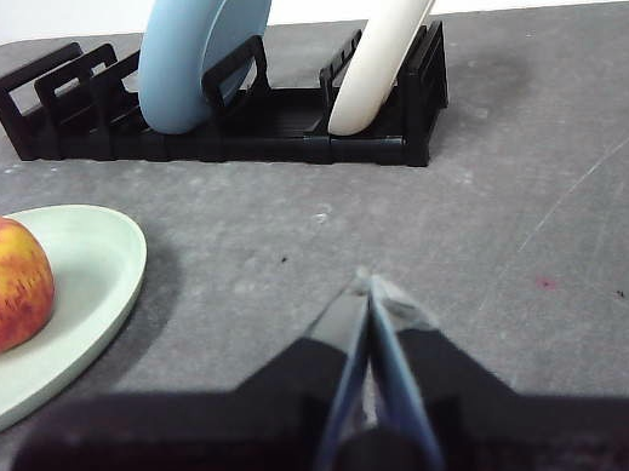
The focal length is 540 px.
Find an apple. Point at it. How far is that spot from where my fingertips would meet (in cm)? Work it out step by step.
Where the fingertips would meet: at (370, 287), depth: about 13.4 cm
Apple: at (15, 280), depth: about 28.9 cm
Forward = object depth - fingertip depth = 28.9 - 13.4 = 15.5 cm
Right of the fingertips: about -18.7 cm
Down from the fingertips: about 2.6 cm
Distance = sqrt(forward^2 + right^2 + down^2) = sqrt(15.5^2 + (-18.7)^2 + 2.6^2) = 24.4 cm
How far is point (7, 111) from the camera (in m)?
0.50
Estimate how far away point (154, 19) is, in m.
0.38
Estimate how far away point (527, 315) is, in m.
0.28
